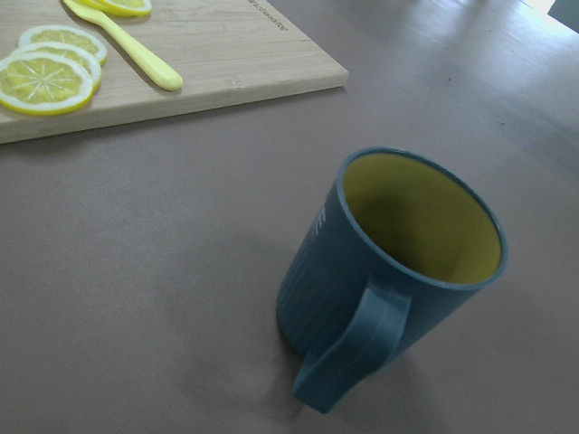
i need the depth for the point at x=294, y=80
I need it in meters. Leave out the unit. 0.393
distance from camera to the point at x=264, y=262 (meters)? Leave out the unit. 0.259
How far into the scene is the point at x=387, y=51, counting from the camera (meters)? Leave out the unit. 0.562
Seen from the camera, which is farther off, the point at x=303, y=348 or the point at x=216, y=54? point at x=216, y=54
So is the point at x=384, y=31 further from the camera than 1 m, would you say? (yes/no) no
i need the depth for the point at x=314, y=172
I need it in meters. Leave out the unit. 0.336
